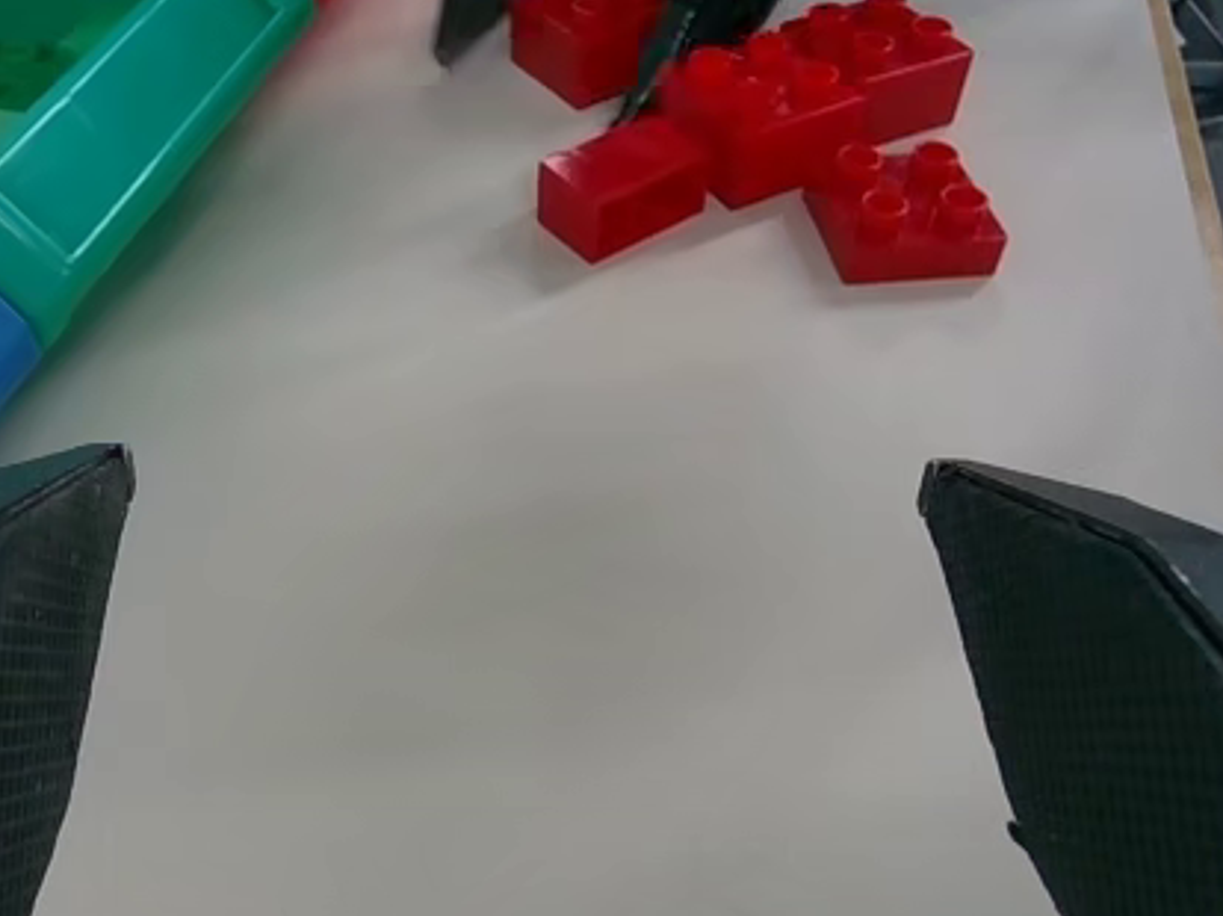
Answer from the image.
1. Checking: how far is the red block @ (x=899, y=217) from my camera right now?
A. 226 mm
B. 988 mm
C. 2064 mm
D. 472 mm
A
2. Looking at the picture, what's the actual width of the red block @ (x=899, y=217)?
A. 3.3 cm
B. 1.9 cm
A
